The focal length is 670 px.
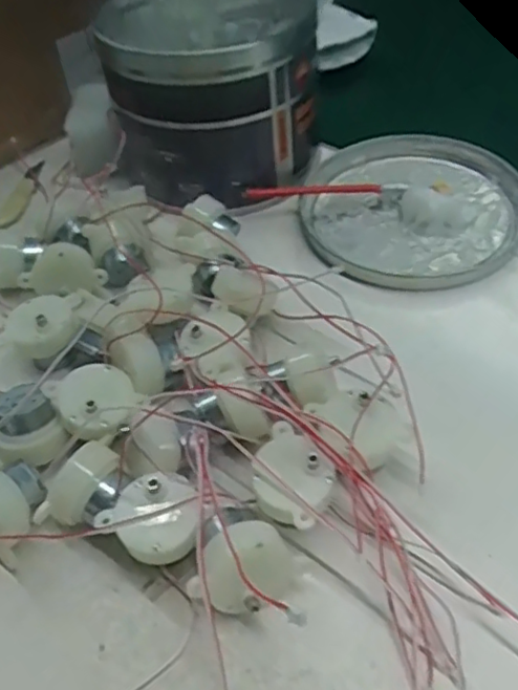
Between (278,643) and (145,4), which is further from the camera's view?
(145,4)

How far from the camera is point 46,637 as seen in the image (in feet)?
0.817

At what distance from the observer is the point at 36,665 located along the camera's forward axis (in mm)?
242

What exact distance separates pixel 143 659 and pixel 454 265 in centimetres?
24.7

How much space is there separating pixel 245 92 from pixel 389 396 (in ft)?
0.792

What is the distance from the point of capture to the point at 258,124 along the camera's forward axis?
1.281 ft

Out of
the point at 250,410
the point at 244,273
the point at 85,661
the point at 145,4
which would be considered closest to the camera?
the point at 85,661

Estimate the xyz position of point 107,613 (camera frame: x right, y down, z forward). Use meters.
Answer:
(-0.056, 0.099, 0.253)

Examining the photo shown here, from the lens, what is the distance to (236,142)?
1.304 feet

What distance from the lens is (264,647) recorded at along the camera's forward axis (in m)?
0.243

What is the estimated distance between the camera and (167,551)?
0.802 feet

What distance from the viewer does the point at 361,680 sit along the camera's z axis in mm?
232

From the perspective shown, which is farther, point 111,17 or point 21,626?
point 111,17

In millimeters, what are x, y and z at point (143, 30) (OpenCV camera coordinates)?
(-76, -207, 439)

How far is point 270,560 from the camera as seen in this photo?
242 mm

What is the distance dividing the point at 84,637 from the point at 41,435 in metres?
0.083

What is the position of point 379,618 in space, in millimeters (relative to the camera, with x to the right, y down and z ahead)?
(44, 99, 247)

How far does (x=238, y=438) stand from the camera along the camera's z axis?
0.283 meters

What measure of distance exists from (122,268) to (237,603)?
188mm

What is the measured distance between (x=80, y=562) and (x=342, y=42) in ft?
1.336

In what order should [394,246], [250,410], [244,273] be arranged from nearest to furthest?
[250,410] < [244,273] < [394,246]

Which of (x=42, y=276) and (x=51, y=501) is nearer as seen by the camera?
(x=51, y=501)
